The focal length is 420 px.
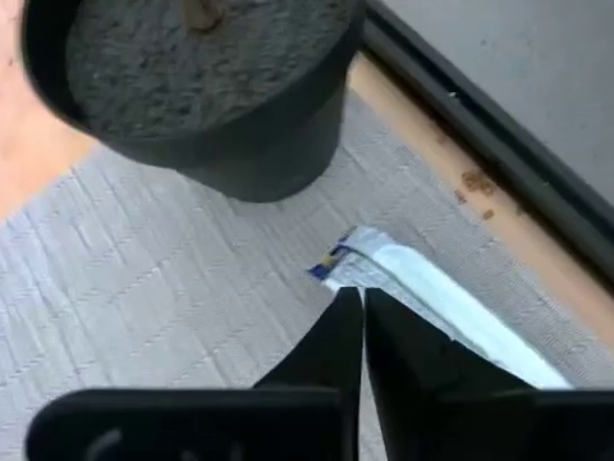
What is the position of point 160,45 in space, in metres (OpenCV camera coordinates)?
(-0.052, -0.066, 0.149)

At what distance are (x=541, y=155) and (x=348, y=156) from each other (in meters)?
0.089

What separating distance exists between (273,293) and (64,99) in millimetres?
116

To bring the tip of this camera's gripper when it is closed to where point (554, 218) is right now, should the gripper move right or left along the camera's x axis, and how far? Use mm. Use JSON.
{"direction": "right", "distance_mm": 91}

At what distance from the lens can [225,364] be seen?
0.641 ft

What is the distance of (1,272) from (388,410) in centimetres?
24.0

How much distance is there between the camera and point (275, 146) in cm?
14.6

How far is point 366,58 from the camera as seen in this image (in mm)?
228

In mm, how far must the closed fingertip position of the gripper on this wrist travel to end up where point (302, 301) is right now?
91

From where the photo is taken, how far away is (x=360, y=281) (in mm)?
171

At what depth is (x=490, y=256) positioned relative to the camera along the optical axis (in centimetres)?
18.5

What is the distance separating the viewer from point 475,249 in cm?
18.8

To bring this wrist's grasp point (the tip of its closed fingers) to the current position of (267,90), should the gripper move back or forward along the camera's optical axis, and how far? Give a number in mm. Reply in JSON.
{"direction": "forward", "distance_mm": 26}

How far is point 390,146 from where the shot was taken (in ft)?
0.688

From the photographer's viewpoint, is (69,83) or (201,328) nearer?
(69,83)

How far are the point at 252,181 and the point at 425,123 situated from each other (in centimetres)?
9.6

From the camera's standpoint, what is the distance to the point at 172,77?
14.4cm

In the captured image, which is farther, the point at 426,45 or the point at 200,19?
the point at 426,45

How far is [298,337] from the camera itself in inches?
7.58

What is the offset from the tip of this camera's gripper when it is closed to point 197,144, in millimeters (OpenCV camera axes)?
(-47, -45, 16)

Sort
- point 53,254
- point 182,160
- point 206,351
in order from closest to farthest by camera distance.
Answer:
point 182,160 < point 206,351 < point 53,254

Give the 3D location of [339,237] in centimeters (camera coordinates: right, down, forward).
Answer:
(1.6, 0.4, 20.3)

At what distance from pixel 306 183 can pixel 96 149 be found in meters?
0.131

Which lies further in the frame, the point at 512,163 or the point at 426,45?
the point at 426,45

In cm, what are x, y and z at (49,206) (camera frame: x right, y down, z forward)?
(-14.7, -1.3, 24.0)

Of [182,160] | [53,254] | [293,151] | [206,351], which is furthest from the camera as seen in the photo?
[53,254]

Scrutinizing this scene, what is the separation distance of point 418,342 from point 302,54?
10.3 cm
